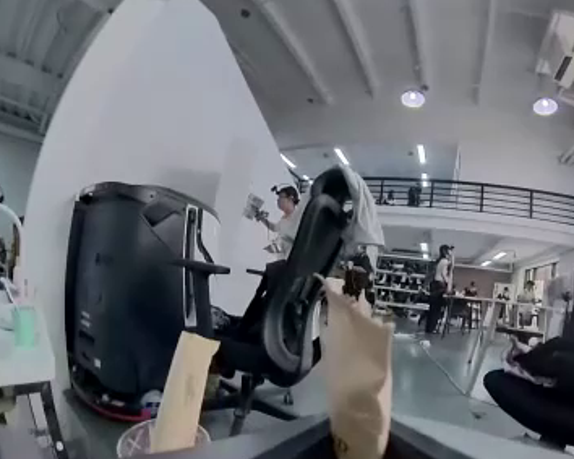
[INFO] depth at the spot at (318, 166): 778.8 centimetres
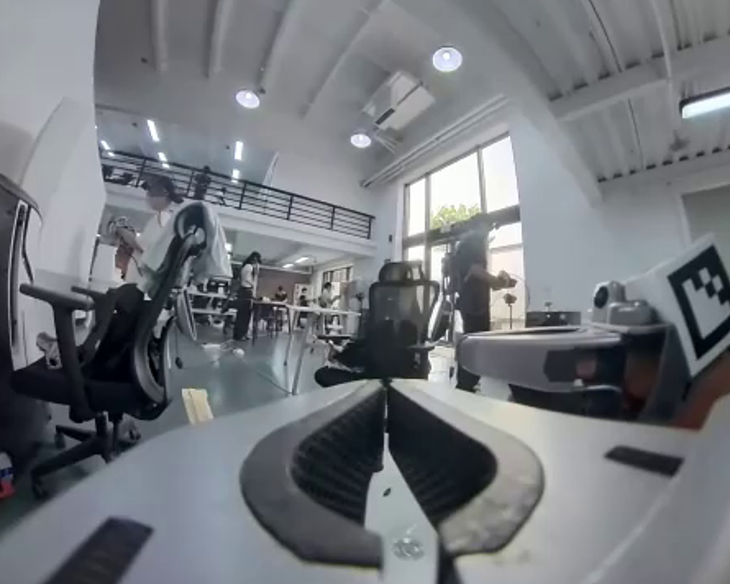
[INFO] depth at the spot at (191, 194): 460.9 centimetres
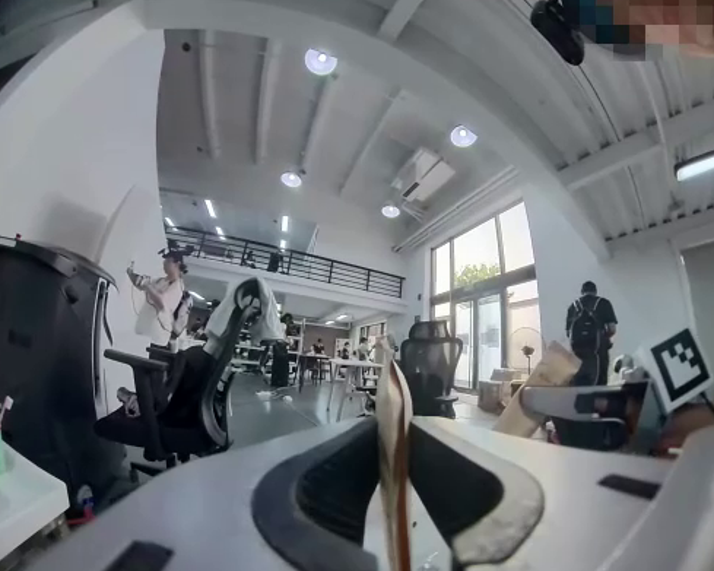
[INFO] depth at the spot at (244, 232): 684.4 centimetres
